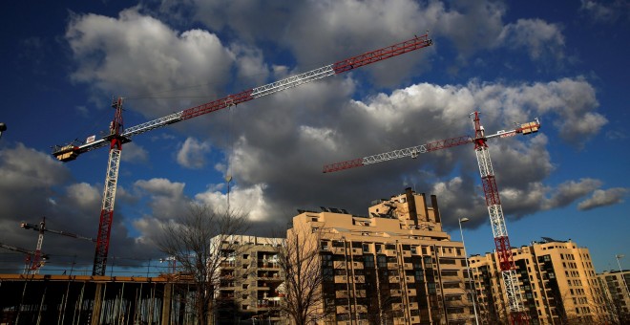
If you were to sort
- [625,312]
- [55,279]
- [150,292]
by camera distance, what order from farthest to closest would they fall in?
1. [625,312]
2. [150,292]
3. [55,279]

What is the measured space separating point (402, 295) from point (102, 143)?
64922 mm

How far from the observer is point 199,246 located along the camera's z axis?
27656 mm

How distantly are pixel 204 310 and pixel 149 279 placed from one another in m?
10.5

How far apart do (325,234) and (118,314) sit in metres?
47.0

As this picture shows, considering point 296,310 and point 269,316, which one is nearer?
point 296,310

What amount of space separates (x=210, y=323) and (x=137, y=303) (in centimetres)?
688

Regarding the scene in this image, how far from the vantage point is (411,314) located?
261 ft

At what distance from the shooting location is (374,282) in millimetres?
77125

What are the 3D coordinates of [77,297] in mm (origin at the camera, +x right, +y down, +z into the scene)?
(-20943, 11925, 36156)

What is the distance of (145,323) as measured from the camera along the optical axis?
37.7 m

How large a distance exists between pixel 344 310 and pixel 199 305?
4937 cm

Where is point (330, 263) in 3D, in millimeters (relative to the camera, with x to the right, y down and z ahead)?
(2832, 18105, 73625)

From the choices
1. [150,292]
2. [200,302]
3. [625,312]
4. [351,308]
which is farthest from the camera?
[351,308]

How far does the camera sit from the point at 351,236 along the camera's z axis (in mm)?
78750

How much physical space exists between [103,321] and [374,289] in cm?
4936

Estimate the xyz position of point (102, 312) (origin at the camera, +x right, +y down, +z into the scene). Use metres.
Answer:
(-19.74, 13.88, 38.06)

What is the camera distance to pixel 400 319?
76.9m

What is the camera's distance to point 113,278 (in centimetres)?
3297

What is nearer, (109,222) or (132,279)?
(132,279)

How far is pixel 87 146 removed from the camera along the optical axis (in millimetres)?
79062

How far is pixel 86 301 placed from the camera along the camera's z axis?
3972 cm
